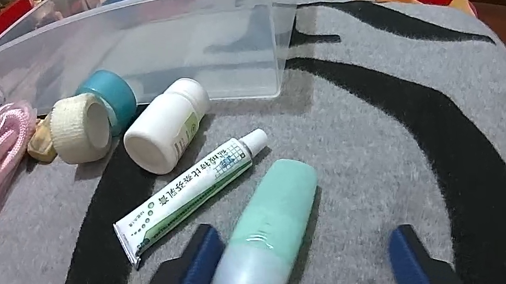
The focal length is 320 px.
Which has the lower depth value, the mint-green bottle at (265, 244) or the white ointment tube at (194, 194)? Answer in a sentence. Of the white ointment tube at (194, 194) and the mint-green bottle at (265, 244), the one nearer the lens is the mint-green bottle.
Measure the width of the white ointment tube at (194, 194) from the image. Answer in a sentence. For the white ointment tube at (194, 194), the width is 16 millimetres.
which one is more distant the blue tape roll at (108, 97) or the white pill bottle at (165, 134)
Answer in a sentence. Of the blue tape roll at (108, 97) and the white pill bottle at (165, 134), the more remote from the camera is the blue tape roll.
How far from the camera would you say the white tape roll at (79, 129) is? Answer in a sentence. The camera is separated from the white tape roll at (79, 129) by 139 millimetres.
